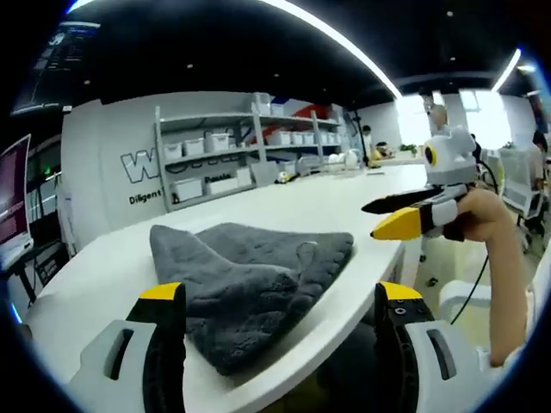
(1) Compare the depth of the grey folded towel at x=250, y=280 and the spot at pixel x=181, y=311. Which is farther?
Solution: The grey folded towel at x=250, y=280.
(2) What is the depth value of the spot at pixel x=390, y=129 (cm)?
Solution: 463.8 cm.
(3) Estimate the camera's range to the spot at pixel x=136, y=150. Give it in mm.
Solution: 2027 mm.
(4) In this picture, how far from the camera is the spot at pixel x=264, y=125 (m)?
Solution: 3.320 m.
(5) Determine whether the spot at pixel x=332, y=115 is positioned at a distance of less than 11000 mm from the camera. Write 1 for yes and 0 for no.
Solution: 1
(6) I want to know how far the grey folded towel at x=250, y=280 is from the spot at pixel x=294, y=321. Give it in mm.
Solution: 56 mm.
